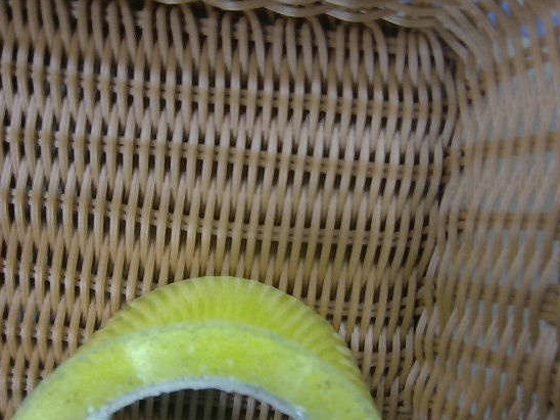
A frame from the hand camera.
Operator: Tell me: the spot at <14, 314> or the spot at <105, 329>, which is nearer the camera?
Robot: The spot at <105, 329>.
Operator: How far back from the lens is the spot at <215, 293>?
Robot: That's 14.1 cm.
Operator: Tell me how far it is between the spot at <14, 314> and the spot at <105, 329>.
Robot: It comes to 5.5 cm.
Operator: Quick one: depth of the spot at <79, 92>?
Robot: About 15.7 cm.
